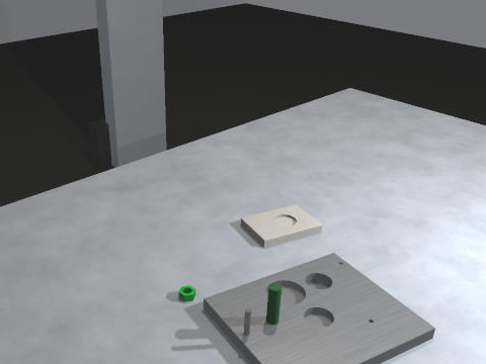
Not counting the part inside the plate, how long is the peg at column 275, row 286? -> 4.9 cm.
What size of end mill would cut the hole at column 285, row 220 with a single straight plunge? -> 3.4 cm.
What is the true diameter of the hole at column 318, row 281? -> 3.4 cm.
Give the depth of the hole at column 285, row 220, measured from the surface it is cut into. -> 0.4 cm.
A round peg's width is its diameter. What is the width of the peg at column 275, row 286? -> 1.5 cm.
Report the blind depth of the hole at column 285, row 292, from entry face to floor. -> 0.9 cm.
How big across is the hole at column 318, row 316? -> 3.5 cm.
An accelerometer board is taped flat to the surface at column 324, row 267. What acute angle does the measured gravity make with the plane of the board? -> 90 degrees.
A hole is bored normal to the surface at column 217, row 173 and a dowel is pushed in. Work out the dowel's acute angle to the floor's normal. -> 0 degrees.
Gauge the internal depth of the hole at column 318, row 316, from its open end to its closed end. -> 1.0 cm.
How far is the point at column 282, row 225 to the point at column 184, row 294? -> 21.4 cm.
